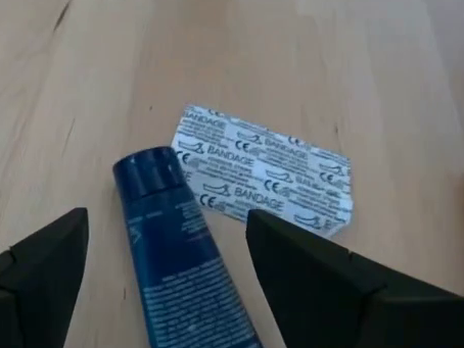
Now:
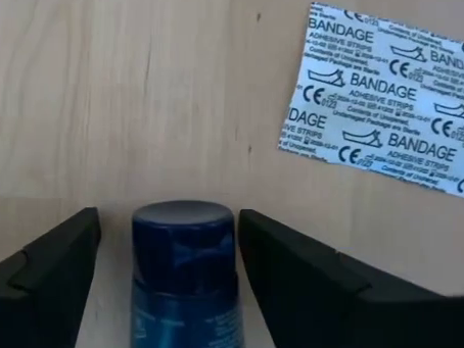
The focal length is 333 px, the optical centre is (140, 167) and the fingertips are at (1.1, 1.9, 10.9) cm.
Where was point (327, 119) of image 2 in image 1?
[192, 175]
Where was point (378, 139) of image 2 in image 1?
[227, 190]
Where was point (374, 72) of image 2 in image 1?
[224, 147]
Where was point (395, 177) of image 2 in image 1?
[240, 219]
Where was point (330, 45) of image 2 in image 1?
[195, 127]
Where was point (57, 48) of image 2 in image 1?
[12, 115]
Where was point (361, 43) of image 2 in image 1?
[216, 128]
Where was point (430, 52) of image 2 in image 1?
[265, 139]
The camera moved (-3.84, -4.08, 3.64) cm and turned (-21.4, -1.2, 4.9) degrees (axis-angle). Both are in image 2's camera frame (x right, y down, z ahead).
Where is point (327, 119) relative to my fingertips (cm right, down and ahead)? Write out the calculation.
In image 1: (192, 175)
Lens distortion: small
With the camera's turn undone = (192, 175) rotated by (21.4, 1.2, -4.9) degrees = (198, 40)
Parallax in x = 198 − 327 = -129 px
Pixels from centre = 198 − 140 = 58 px
Depth = (focal length × move right − pixels from centre × move ahead) ÷ parallax = (333 × (-3.84) − 58 × 3.64) ÷ (-129) = (-1278.72 − 211.12) ÷ (-129) = -1489.84 ÷ (-129) = 11.5 cm
Right of the camera = (x − centre x) × depth ÷ focal length = (327 − 140) × 11.5 ÷ 333 = 6.5 cm
Down from the camera = (y − centre y) × depth ÷ focal length = (119 − 167) × 11.5 ÷ 333 = -1.7 cm
Offset = (right, down, depth) − fingertips = (6.5, -1.7, 11.5) − (1.1, 1.9, 10.9) = (5.4, -3.6, 0.6) cm
Is that point where the fingertips would close? no
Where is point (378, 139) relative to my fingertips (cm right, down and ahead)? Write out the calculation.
In image 1: (227, 190)
Lens distortion: small
With the camera's turn undone = (227, 190) rotated by (21.4, 1.2, -4.9) degrees = (235, 54)
Parallax in x = 235 − 378 = -143 px
Pixels from centre = 235 − 140 = 95 px
Depth = (focal length × move right − pixels from centre × move ahead) ÷ parallax = (333 × (-3.84) − 95 × 3.64) ÷ (-143) = (-1278.72 − 345.8) ÷ (-143) = -1624.52 ÷ (-143) = 11.4 cm
Right of the camera = (x − centre x) × depth ÷ focal length = (378 − 140) × 11.4 ÷ 333 = 8.1 cm
Down from the camera = (y − centre y) × depth ÷ focal length = (139 − 167) × 11.4 ÷ 333 = -1.0 cm
Offset = (right, down, depth) − fingertips = (8.1, -1.0, 11.4) − (1.1, 1.9, 10.9) = (7.0, -2.9, 0.5) cm
Is that point where the fingertips would close? no
